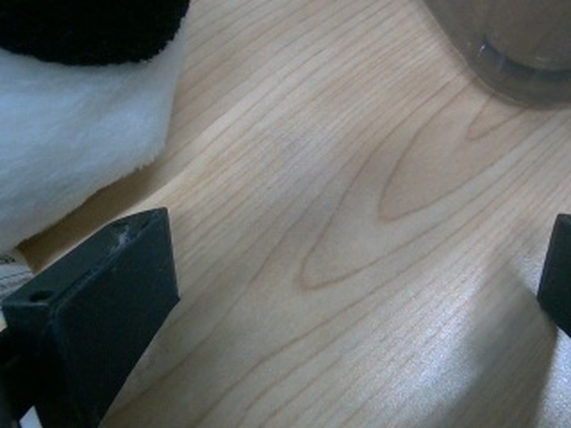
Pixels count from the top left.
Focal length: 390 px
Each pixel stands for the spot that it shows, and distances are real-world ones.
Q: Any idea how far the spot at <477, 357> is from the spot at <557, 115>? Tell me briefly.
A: My estimate is 8.2 centimeters.
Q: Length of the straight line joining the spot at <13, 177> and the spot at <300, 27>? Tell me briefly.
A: approx 10.4 centimeters
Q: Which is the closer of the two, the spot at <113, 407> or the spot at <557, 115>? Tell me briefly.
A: It looks like the spot at <113, 407> is nearer.
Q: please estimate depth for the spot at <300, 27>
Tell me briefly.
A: Depth: 13.7 centimeters.
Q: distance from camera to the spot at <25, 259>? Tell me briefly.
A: Approximately 10.5 centimeters.
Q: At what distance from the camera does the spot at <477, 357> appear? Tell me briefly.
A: Around 8.7 centimeters.
